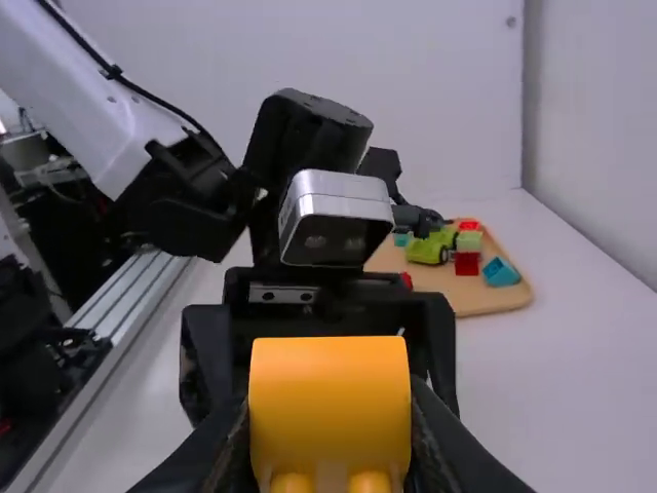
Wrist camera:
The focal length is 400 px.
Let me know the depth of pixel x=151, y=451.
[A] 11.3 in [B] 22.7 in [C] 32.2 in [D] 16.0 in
D
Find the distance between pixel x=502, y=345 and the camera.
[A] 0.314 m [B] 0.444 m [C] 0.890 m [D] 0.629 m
B
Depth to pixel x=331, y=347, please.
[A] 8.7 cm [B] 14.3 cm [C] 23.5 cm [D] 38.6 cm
A
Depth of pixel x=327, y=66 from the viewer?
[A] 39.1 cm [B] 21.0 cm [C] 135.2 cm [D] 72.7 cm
D
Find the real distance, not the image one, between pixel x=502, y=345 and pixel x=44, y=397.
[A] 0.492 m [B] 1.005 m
A
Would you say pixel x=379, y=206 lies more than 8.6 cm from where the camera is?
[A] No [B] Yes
B
